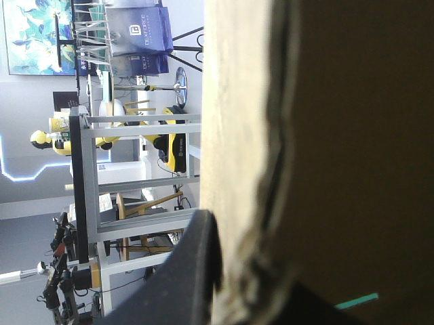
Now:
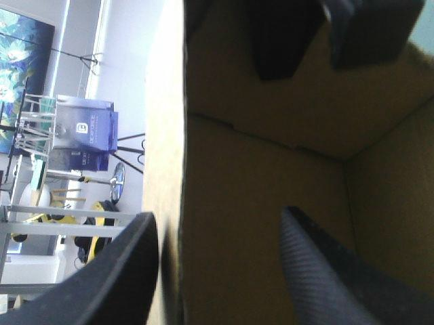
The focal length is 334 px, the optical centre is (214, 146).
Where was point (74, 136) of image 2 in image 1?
[130, 39]
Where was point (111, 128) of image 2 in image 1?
[163, 26]
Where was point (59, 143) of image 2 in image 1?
[117, 50]
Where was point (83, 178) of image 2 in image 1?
[148, 87]
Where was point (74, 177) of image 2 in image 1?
[140, 87]
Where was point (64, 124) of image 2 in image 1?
[118, 29]
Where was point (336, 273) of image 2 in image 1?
on the gripper
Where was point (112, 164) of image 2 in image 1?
[172, 66]
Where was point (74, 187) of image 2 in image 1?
[143, 99]
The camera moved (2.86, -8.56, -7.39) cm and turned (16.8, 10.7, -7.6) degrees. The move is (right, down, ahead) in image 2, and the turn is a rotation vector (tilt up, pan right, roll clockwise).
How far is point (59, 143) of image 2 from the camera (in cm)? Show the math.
Same point in image 1: (117, 50)
Lens distortion: small
Without the rotation = (117, 50) rotated by (-16.8, -10.7, 7.6) degrees = (59, 131)
Shift in y = 131 − 143 = -12 px
Pixels from centre = 131 − 146 = -15 px
Depth = (focal length × move down − pixels from centre × move ahead) ÷ shift = (334 × (-8.56) − (-15) × (-7.39)) ÷ (-12) = (-2859.04 − 110.85) ÷ (-12) = -2969.89 ÷ (-12) = 247.5 cm
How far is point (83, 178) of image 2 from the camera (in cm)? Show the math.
Same point in image 1: (148, 87)
Lens distortion: small
Without the rotation = (148, 87) rotated by (-16.8, -10.7, 7.6) degrees = (83, 172)
Shift in y = 172 − 178 = -6 px, too small to triangulate
Depth ≈ 556.0 cm
